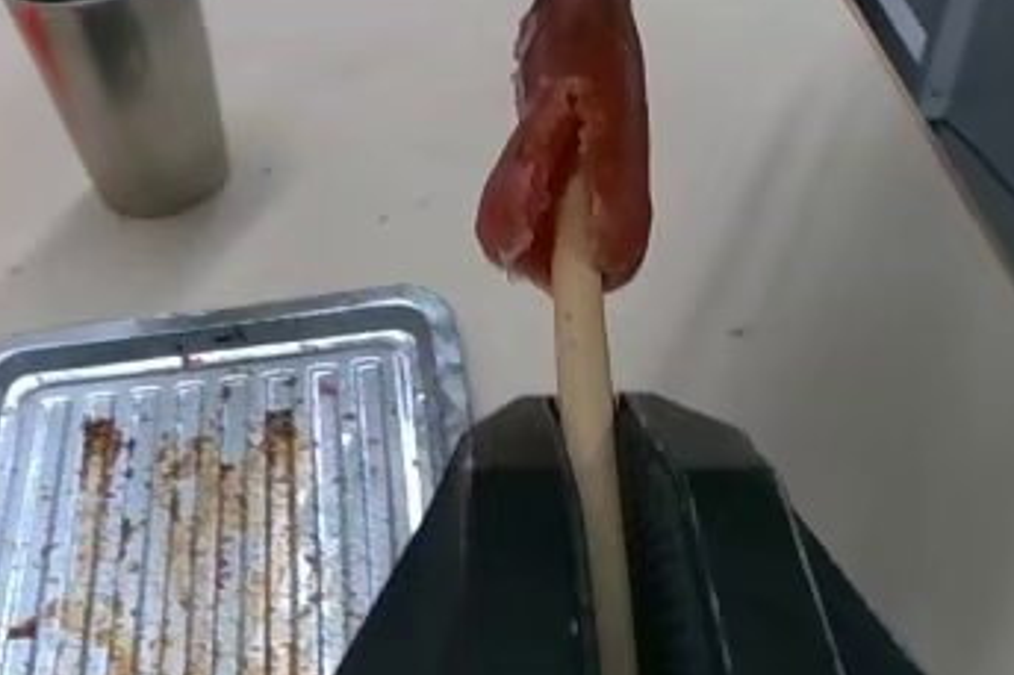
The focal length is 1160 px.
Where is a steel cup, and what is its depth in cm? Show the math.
Location: (116, 54)
Endpoints: (50, 96), (205, 18)
Size in the image = sqrt((205 - 50)**2 + (96 - 18)**2) = 174 px
Real size ~ 5.1 cm
Distance = focal length * real size / size in the image = 1160 * 5.1 / 174 = 34.0 cm
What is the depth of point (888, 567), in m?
0.27
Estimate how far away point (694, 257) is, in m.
0.34
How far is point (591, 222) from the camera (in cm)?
11.1
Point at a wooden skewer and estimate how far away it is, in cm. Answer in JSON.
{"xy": [579, 340], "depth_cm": 10.0}
